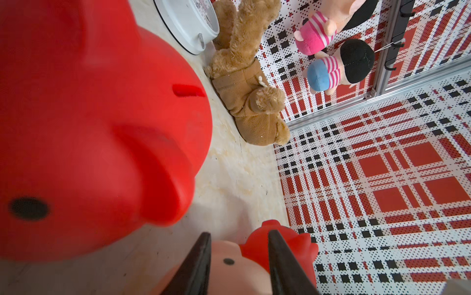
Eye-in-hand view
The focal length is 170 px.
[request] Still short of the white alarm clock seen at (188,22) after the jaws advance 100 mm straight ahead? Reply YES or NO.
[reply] YES
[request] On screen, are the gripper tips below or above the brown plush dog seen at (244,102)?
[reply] below
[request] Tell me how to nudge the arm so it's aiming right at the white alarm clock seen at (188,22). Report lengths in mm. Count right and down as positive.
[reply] [-78, -133]
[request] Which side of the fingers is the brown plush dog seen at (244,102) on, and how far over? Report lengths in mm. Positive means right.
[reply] +15
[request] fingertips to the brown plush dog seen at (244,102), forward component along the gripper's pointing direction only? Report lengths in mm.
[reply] 278
